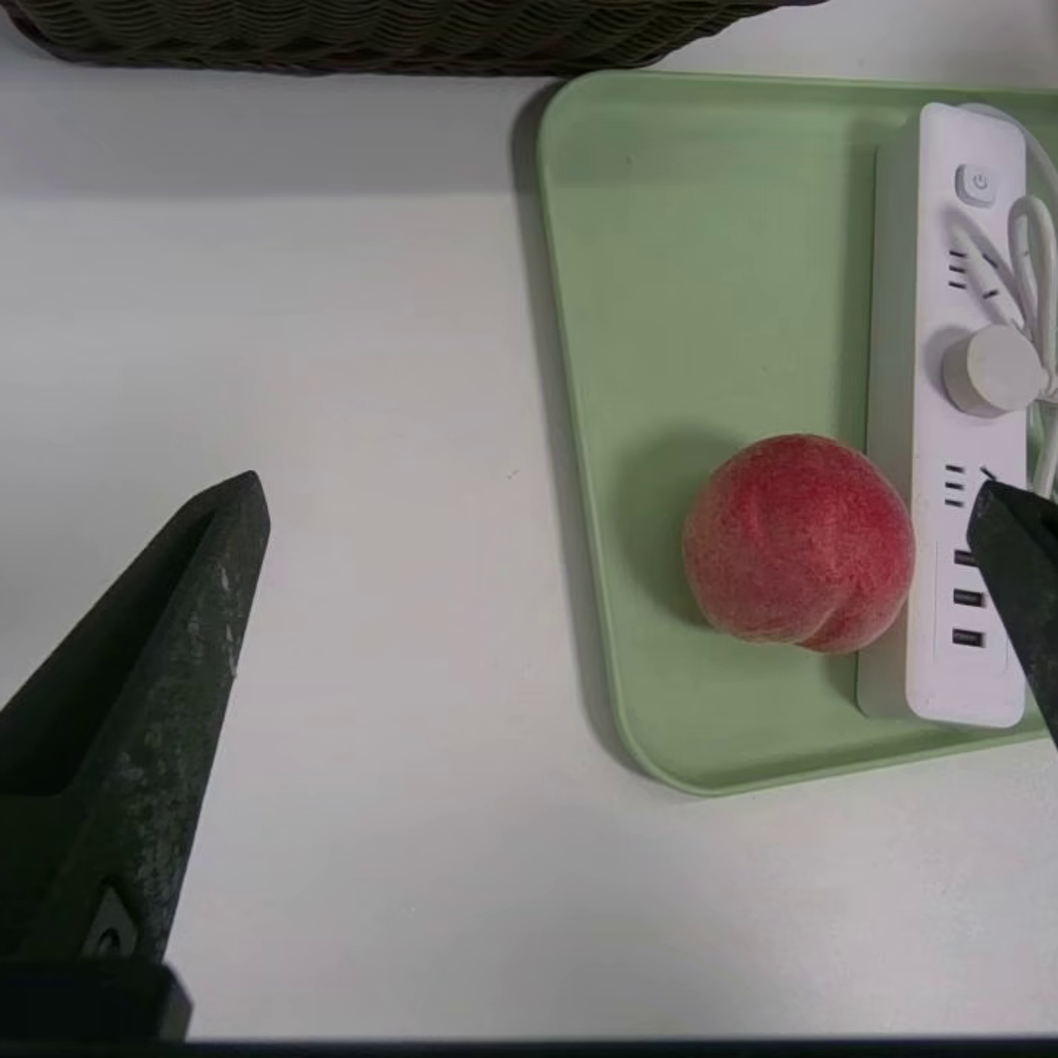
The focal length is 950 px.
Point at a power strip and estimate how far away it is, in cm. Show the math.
Pixel: (938, 673)
Edge pixels: (868, 415), (1026, 416)
Span in pixels = √((1026 - 868)² + (416 - 415)²) = 158 px
Physical span ≈ 5.6 cm
Depth = focal length · physical span / span in pixels = 950 · 5.6 / 158 = 33.7 cm
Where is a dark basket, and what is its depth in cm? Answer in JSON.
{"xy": [363, 49], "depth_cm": 32.3}
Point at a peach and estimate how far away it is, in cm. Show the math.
Pixel: (795, 538)
Edge pixels: (686, 522), (912, 559)
Span in pixels = √((912 - 686)² + (559 - 522)²) = 229 px
Physical span ≈ 6.9 cm
Depth = focal length · physical span / span in pixels = 950 · 6.9 / 229 = 28.6 cm
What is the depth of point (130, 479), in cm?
30.1
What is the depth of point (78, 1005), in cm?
5.8
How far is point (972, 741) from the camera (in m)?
0.343
